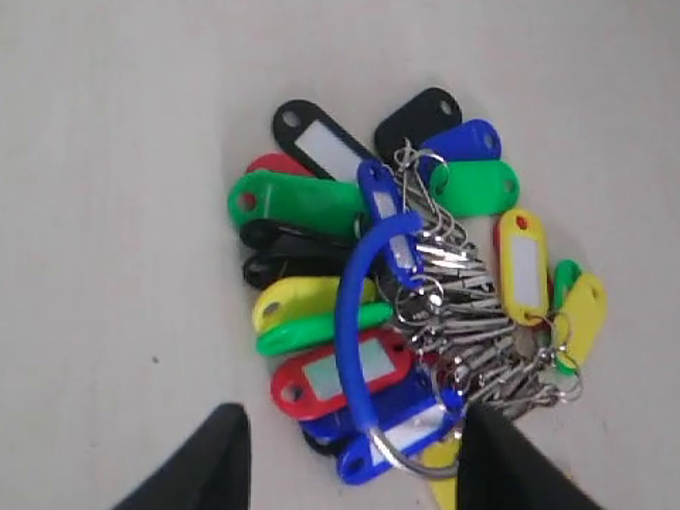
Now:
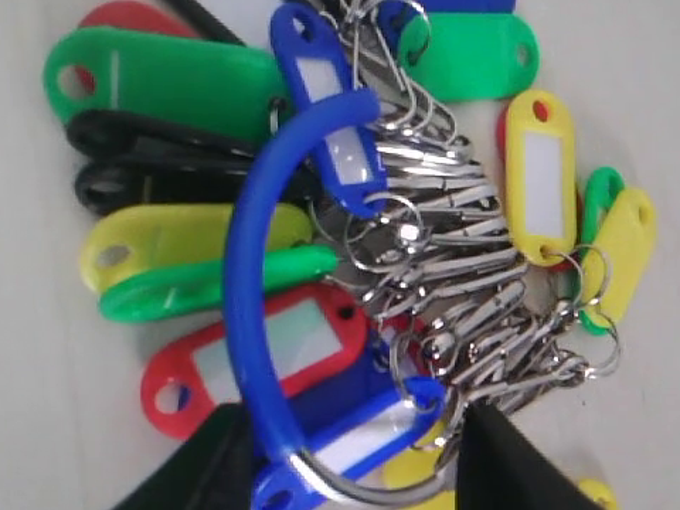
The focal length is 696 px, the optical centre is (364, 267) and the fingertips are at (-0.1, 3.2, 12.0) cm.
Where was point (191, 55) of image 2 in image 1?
[311, 187]
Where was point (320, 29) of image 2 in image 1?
[383, 174]
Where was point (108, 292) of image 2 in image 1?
[266, 331]
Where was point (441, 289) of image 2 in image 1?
[457, 339]
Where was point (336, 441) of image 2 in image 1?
[392, 430]
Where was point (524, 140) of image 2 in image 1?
[511, 242]
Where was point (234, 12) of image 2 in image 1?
[331, 163]
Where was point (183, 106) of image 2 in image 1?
[305, 218]
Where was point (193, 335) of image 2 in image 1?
[303, 359]
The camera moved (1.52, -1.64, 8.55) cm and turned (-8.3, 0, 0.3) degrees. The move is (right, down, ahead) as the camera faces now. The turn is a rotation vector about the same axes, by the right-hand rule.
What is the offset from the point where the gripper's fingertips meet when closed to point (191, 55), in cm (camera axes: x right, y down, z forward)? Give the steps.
In image 1: (311, 187)
Lens distortion: small
Without the rotation = (311, 187) rotated by (8.3, 0, -0.3) degrees = (309, 83)
Parallax in x = 309 − 191 = 118 px
Pixels from centre = 309 − 364 = -55 px
Depth = (focal length × move right − pixels from centre × move ahead) ÷ parallax = (696 × 1.52 − (-55) × 8.55) ÷ 118 = (1057.92 − (-470.25)) ÷ 118 = 1528.17 ÷ 118 = 13.0 cm
Right of the camera = (x − centre x) × depth ÷ focal length = (191 − 364) × 13.0 ÷ 696 = -3.2 cm
Down from the camera = (y − centre y) × depth ÷ focal length = (55 − 267) × 13.0 ÷ 696 = -4.0 cm
From the fingertips = (right, down, depth) − fingertips = (-3.2, -4.0, 13.0) − (-0.1, 3.2, 12.0) = (-3.1, -7.2, 1.0) cm
Between the fingers? no
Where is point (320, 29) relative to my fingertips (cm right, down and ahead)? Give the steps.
In image 1: (383, 174)
Lens distortion: small
Without the rotation = (383, 174) rotated by (8.3, 0, -0.3) degrees = (383, 68)
Parallax in x = 383 − 320 = 63 px
Pixels from centre = 383 − 364 = 19 px
Depth = (focal length × move right − pixels from centre × move ahead) ÷ parallax = (696 × 1.52 − 19 × 8.55) ÷ 63 = (1057.92 − 162.45) ÷ 63 = 895.47 ÷ 63 = 14.2 cm
Right of the camera = (x − centre x) × depth ÷ focal length = (320 − 364) × 14.2 ÷ 696 = -0.9 cm
Down from the camera = (y − centre y) × depth ÷ focal length = (29 − 267) × 14.2 ÷ 696 = -4.9 cm
From the fingertips = (right, down, depth) − fingertips = (-0.9, -4.9, 14.2) − (-0.1, 3.2, 12.0) = (-0.8, -8.1, 2.2) cm
Between the fingers? no
